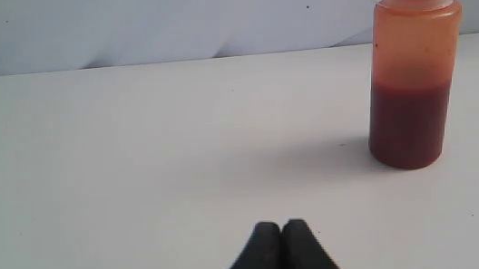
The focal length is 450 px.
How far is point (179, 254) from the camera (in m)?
0.365
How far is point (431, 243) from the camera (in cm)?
35.2
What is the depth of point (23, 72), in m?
0.702
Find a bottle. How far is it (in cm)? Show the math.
Pixel: (415, 72)
Opposite edges: (372, 56), (453, 67)
Size in the image = √((453 - 372)² + (67 - 56)²) = 82 px
Physical size ≈ 7.1 cm
Distance from the camera = focal length · physical size / size in the image = 450 · 7.1 / 82 = 39.0 cm
